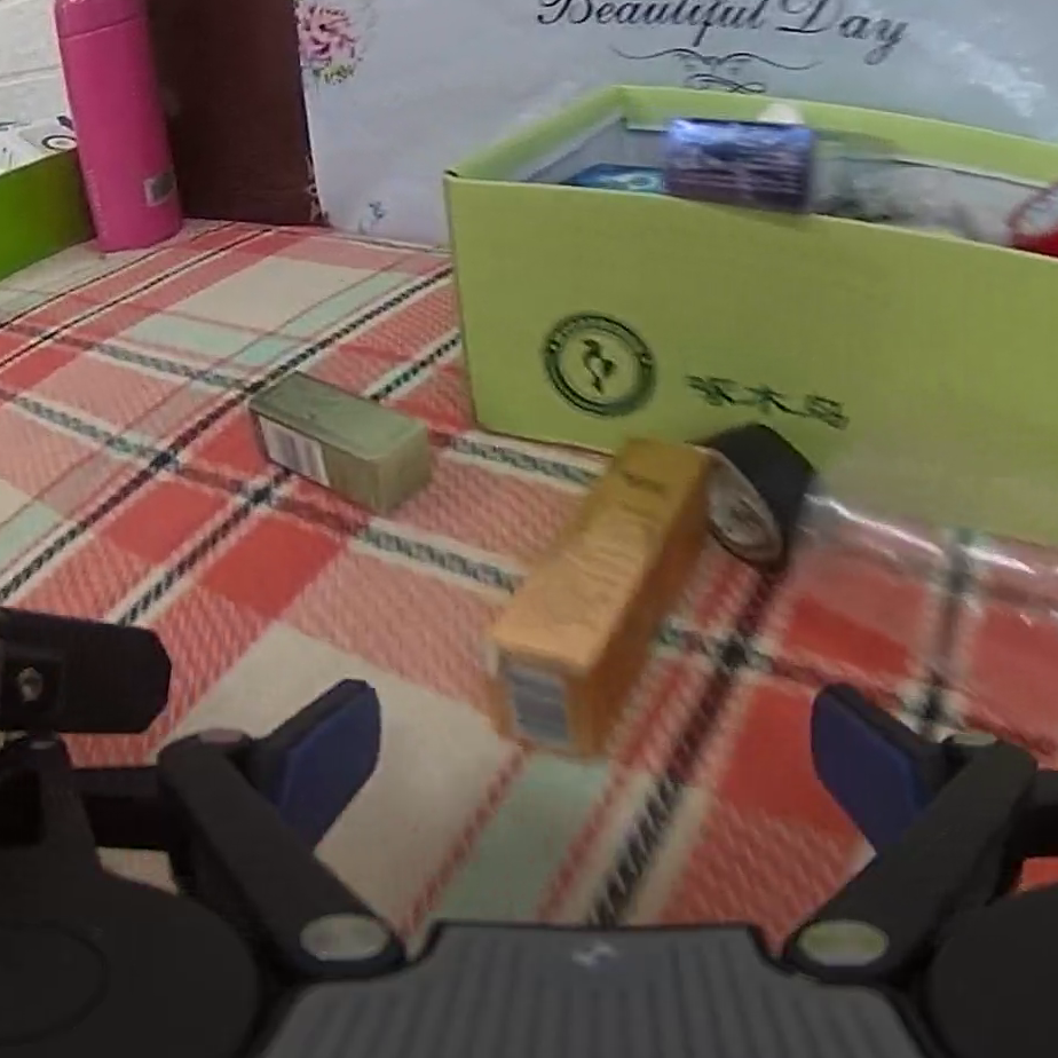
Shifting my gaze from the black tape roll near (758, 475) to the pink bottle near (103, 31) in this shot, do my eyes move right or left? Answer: left
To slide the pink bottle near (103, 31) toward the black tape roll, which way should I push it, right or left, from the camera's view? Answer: right
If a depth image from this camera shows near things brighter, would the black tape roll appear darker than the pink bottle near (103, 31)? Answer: no
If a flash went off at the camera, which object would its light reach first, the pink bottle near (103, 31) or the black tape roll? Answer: the black tape roll
